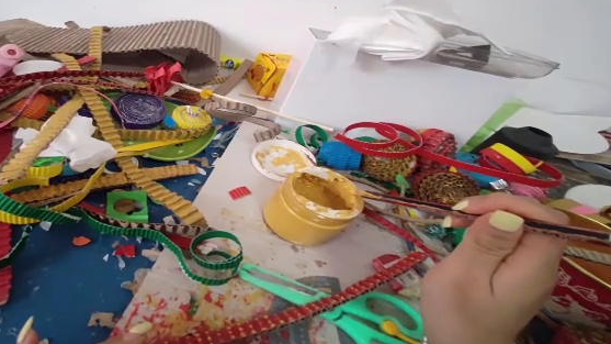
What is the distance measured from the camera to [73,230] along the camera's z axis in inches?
9.81

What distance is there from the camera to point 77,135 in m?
0.242

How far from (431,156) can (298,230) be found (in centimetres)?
18.1

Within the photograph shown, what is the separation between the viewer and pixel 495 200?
21.4 centimetres

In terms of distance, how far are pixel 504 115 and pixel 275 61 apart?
1.100 feet

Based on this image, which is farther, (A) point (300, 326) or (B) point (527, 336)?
(B) point (527, 336)

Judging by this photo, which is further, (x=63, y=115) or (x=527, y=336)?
(x=527, y=336)

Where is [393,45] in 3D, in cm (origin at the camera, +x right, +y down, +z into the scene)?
(8.4, -15.9, 33.2)

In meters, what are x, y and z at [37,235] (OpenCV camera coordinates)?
(-0.194, 0.065, 0.237)

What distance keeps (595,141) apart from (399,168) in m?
0.431

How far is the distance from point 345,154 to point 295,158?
5.1cm

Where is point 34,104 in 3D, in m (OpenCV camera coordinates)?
(-0.250, -0.078, 0.269)

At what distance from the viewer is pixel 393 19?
0.314m

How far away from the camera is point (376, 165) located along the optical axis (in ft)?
1.239

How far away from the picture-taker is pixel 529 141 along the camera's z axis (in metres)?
0.479

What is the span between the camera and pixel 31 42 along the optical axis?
0.366 metres

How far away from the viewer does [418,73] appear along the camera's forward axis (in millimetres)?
385

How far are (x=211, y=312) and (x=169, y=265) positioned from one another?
1.78 inches

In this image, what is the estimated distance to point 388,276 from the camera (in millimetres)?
287

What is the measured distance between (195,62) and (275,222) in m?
0.364
